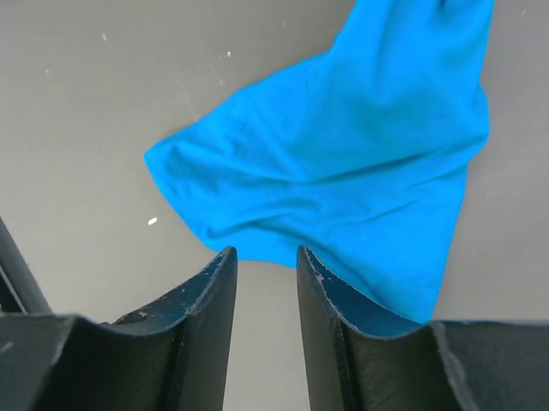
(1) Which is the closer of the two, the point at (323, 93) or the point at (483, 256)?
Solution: the point at (323, 93)
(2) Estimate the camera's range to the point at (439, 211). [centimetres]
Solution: 24.5 centimetres
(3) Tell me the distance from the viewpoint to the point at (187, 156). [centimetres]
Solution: 25.1 centimetres
